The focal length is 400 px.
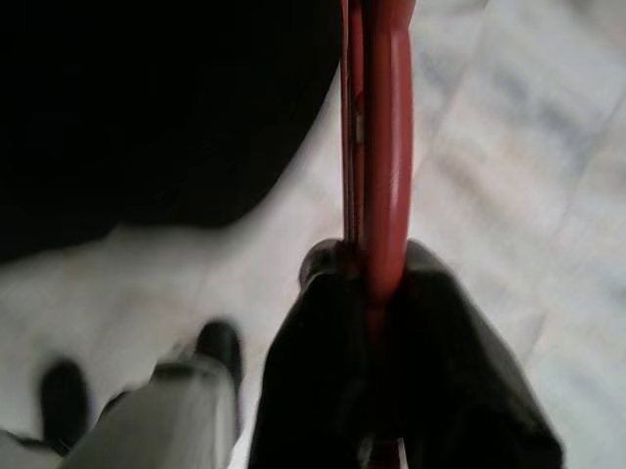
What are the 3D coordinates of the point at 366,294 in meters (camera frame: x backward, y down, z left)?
(-0.070, 0.011, -0.009)

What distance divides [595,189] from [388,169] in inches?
33.82

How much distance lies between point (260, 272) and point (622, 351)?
66.5 centimetres

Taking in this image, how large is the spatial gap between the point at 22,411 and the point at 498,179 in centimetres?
87.3

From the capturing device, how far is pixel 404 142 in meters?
0.066

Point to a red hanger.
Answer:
[380,147]

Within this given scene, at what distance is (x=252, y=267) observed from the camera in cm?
65.2

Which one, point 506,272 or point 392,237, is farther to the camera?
point 506,272

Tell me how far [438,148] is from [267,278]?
379mm

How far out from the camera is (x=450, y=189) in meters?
0.696

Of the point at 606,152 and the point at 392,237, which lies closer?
the point at 392,237

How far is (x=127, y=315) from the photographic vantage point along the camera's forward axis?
63.1cm

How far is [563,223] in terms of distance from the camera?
0.720m

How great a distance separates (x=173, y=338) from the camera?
63.4 centimetres

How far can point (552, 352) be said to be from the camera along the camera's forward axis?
0.693 metres

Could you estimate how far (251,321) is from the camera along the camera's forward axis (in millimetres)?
646

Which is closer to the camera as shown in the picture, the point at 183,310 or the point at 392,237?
the point at 392,237

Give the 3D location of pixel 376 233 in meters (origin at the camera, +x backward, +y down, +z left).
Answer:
(-0.067, 0.000, -0.011)
